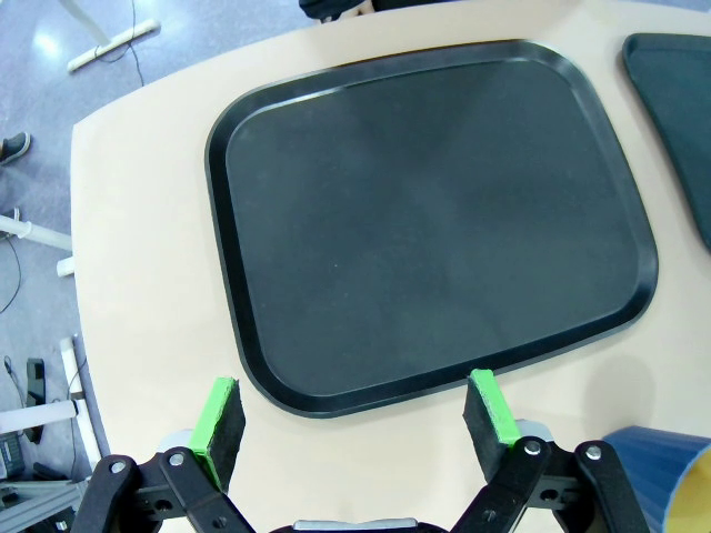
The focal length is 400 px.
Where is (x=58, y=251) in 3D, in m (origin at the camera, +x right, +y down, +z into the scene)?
(-1.144, -0.087, 1.255)

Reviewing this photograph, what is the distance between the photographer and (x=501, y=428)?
10.2 centimetres

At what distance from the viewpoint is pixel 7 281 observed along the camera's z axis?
1.256m

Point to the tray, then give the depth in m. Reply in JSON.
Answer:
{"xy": [433, 212], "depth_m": 0.297}

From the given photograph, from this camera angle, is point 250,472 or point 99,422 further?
point 99,422

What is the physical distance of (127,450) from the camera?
0.287 metres

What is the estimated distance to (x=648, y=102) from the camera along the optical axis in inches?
11.69

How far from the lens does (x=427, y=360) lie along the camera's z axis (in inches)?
11.14

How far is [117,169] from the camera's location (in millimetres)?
323

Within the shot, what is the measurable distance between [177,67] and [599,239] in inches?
63.46

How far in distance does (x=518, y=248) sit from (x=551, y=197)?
54mm

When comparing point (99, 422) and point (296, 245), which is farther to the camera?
point (99, 422)

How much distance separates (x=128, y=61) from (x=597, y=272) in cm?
185.3

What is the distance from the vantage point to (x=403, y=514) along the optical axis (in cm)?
27.1

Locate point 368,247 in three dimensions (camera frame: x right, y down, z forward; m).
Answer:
(0.010, -0.020, 0.296)

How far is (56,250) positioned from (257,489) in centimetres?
148.2

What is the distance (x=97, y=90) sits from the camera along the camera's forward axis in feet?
4.496

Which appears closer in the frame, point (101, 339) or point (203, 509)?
point (203, 509)
